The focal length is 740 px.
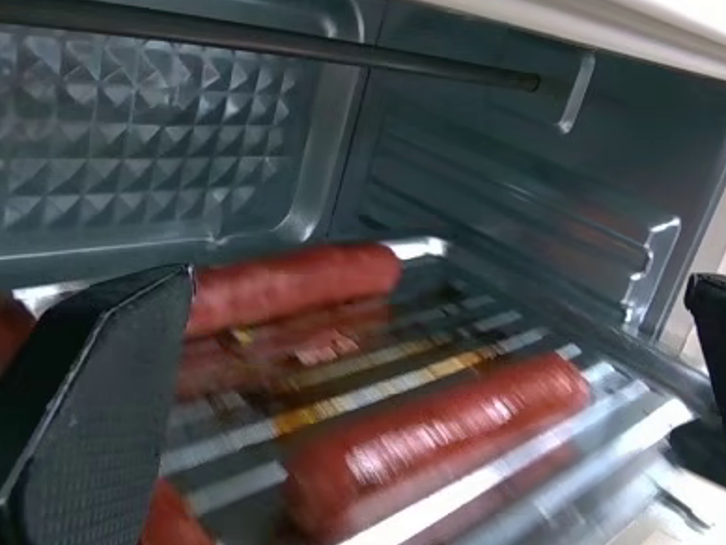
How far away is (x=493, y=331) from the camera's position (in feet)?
1.094

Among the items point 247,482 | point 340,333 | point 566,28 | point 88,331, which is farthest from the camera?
point 340,333

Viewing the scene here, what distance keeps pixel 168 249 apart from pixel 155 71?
82 mm

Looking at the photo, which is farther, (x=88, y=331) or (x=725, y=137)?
(x=725, y=137)

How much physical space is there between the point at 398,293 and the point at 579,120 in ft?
0.371

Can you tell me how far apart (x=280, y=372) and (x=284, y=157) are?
5.56 inches

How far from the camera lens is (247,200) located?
36.3 cm

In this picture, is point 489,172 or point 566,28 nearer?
point 566,28

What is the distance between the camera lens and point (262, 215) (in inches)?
14.71

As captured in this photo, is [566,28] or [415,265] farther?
[415,265]

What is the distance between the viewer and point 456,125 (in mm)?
375

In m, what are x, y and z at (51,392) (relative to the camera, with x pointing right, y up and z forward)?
(-0.028, -0.011, 0.068)

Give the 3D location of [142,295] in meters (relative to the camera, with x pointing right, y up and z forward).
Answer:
(-0.026, -0.003, 0.087)

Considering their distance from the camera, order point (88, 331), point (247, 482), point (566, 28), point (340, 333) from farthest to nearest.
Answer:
point (340, 333)
point (247, 482)
point (566, 28)
point (88, 331)

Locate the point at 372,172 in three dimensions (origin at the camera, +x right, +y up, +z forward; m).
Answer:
(0.005, 0.056, 0.408)

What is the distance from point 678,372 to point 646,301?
0.034m

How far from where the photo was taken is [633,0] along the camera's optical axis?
125mm

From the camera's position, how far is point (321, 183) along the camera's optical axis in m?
0.395

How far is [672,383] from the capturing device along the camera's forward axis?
296 mm

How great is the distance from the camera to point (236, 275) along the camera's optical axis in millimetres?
282

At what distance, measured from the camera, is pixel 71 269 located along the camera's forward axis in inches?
11.77

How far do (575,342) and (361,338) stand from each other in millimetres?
101

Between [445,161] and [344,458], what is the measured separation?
0.211 m
